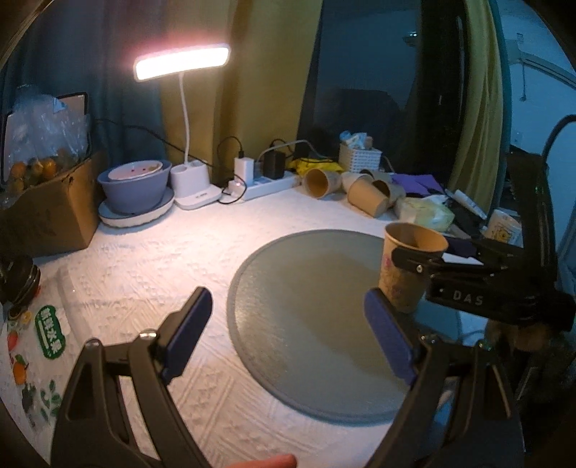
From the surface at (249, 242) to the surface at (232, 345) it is 0.186m.
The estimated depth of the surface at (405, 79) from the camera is 0.756m.
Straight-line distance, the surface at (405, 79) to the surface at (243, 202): 0.991m.
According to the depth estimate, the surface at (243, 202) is 0.475m from the camera.
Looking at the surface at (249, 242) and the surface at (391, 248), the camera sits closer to the surface at (391, 248).
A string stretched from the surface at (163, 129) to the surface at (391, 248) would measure 0.484m.
